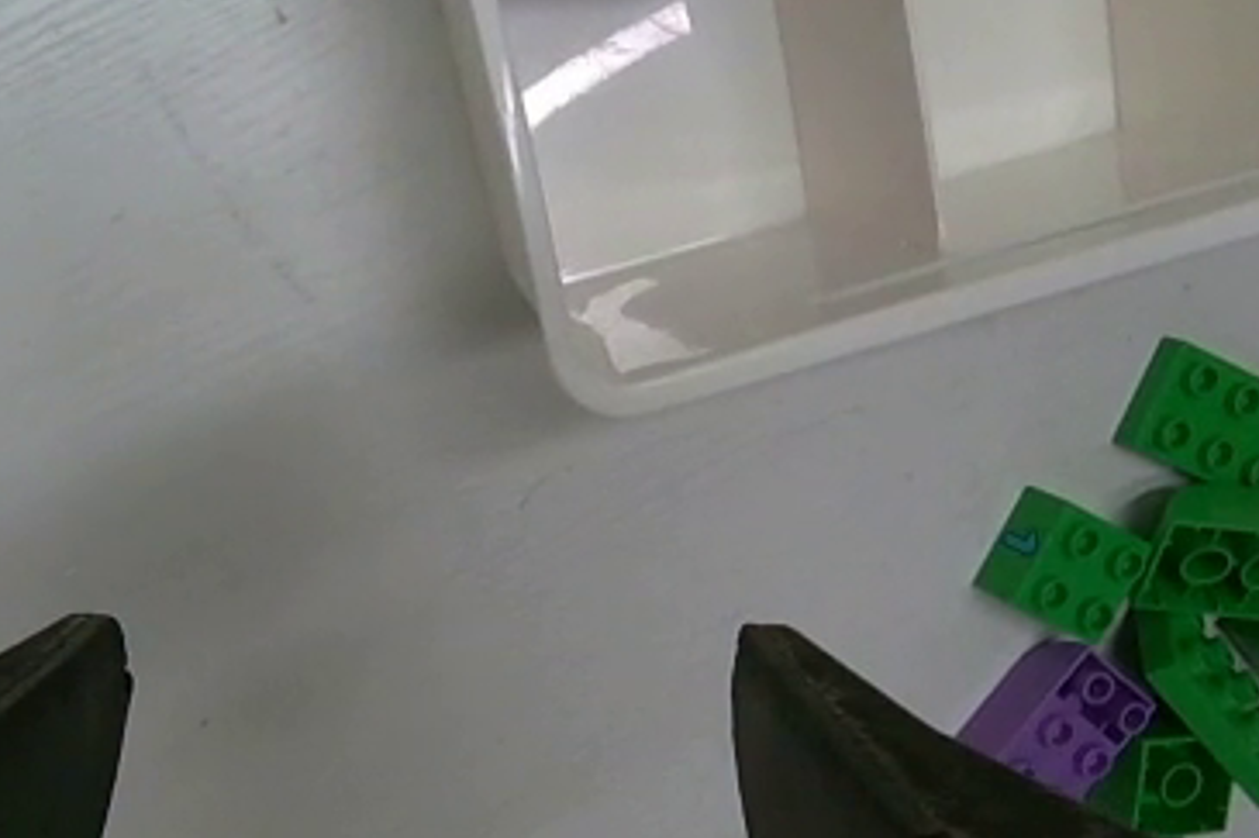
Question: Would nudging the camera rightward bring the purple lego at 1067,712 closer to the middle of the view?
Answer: yes

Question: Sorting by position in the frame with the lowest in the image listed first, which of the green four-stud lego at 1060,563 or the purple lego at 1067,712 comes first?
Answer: the purple lego

